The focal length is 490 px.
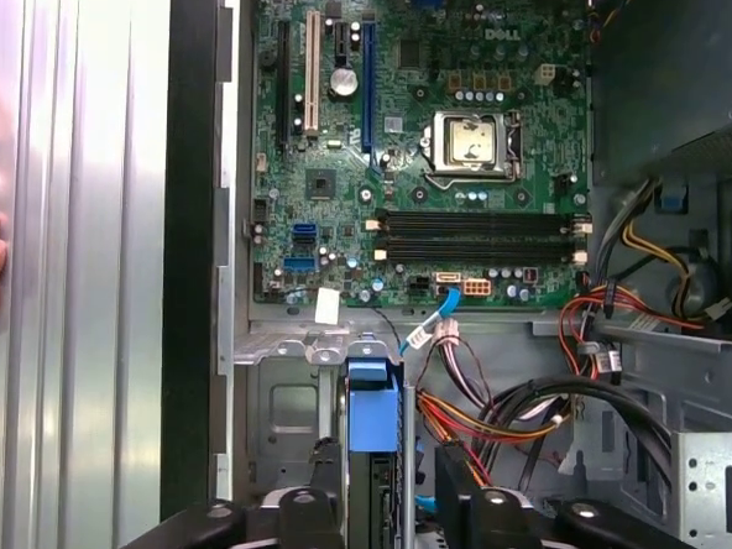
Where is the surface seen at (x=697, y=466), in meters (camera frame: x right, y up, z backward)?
(0.146, -0.084, -0.213)

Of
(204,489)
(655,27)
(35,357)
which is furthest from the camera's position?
(35,357)

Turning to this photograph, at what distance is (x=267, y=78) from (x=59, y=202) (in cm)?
18.2

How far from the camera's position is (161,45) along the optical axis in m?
0.37

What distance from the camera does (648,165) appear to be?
1.023 ft

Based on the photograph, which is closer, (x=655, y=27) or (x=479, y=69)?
(x=655, y=27)

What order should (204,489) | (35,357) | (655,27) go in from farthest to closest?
(35,357)
(655,27)
(204,489)

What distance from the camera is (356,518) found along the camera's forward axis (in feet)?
0.70

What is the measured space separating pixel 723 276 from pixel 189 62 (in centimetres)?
39.2

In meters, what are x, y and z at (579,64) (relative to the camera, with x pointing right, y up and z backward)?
(0.161, 0.159, -0.367)

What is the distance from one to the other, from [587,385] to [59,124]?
0.41m

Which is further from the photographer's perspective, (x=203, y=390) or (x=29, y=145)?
(x=29, y=145)

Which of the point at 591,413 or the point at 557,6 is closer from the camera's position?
the point at 591,413

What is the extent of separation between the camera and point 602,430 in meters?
0.32

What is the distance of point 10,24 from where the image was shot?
365 millimetres

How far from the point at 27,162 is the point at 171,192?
0.25 meters

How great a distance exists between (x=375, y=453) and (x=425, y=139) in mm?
230

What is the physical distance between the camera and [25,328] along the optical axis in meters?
0.36

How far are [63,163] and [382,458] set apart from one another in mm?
324

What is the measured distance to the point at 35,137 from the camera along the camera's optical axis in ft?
1.20

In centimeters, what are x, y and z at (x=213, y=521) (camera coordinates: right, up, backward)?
(-3.1, -5.0, -9.9)

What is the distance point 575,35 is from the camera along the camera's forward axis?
36.6 centimetres

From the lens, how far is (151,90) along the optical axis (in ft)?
1.22
